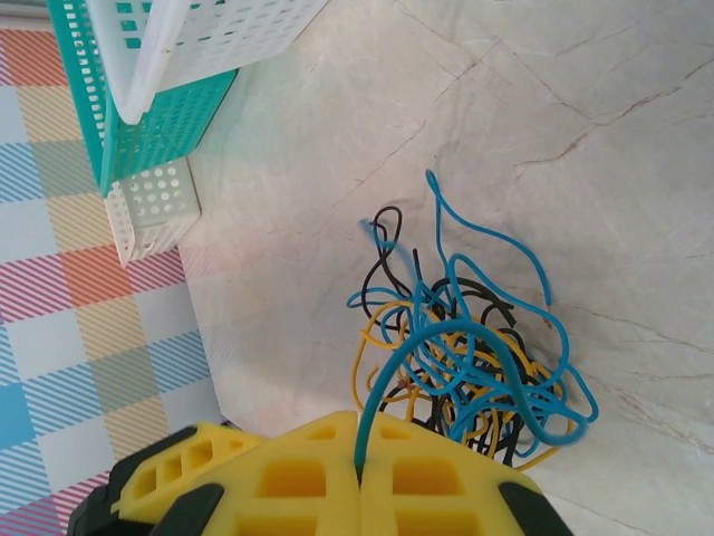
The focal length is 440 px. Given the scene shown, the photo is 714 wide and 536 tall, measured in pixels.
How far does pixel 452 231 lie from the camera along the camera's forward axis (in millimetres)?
204

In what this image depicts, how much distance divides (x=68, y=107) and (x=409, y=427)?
82.4cm

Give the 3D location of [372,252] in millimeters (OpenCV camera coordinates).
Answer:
(12, -10, 261)

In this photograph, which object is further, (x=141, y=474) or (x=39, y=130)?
(x=39, y=130)

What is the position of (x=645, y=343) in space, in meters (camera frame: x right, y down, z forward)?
(0.097, 0.024, 0.144)

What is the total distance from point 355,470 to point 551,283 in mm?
129

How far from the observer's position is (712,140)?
0.12 m

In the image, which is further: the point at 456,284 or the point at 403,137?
the point at 403,137

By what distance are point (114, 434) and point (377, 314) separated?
639 millimetres

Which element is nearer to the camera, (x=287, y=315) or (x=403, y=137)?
(x=403, y=137)

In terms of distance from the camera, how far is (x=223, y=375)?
0.64 meters

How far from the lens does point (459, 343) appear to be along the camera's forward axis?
0.18 metres

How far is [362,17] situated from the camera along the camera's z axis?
0.22 metres

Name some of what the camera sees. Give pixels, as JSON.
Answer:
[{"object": "blue strand", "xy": [367, 408]}]

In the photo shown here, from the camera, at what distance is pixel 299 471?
71 mm

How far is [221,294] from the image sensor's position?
547 mm

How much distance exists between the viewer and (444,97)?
0.19 meters

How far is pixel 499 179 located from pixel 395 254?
0.264ft
